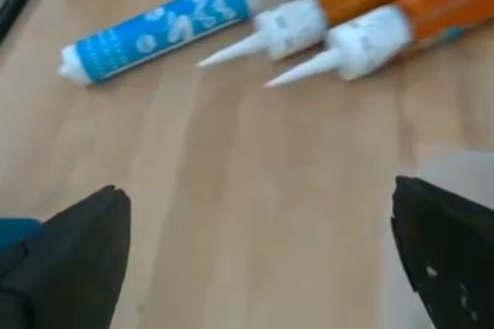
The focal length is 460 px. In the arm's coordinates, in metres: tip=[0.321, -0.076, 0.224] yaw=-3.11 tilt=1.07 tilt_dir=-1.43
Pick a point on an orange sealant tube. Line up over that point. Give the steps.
Orange sealant tube: pixel (460, 2)
Where the gripper would land: below the image
Error right in the image ≈ 0.169 m
Error up in the image ≈ 0.268 m
Image right, in the arm's axes = (cos(yaw), sin(yaw)) = (cos(-3.11), sin(-3.11)) = (-1.000, -0.032)
Image up, in the arm's axes = (-sin(yaw), cos(yaw)) = (0.032, -1.000)
Move = error right × image right + error up × image up = 0.169 × (-1.000, -0.032) + 0.268 × (0.032, -1.000) = (-0.160, -0.273) m
New position = tip + move = (0.321, -0.076) + (-0.160, -0.273) = (0.161, -0.349) m
Distance to move = √((-0.160)² + (-0.273)²) = 0.316 m
Lined up to begin with (within 0.02 m)? 0.316 ≥ 0.02, so no
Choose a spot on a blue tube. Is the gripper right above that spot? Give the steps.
Blue tube: pixel (222, 3)
Where the gripper would land: below the image
Error right in the image ≈ -0.041 m
Error up in the image ≈ 0.342 m
Image right, in the arm's axes = (cos(yaw), sin(yaw)) = (cos(-3.11), sin(-3.11)) = (-1.000, -0.032)
Image up, in the arm's axes = (-sin(yaw), cos(yaw)) = (0.032, -1.000)
Move = error right × image right + error up × image up = -0.041 × (-1.000, -0.032) + 0.342 × (0.032, -1.000) = (0.052, -0.341) m
New position = tip + move = (0.321, -0.076) + (0.052, -0.341) = (0.373, -0.417) m
Distance to move = √(0.052² + (-0.341)²) = 0.345 m
Lined up (within 0.02 m)? 0.345 ≥ 0.02, so no
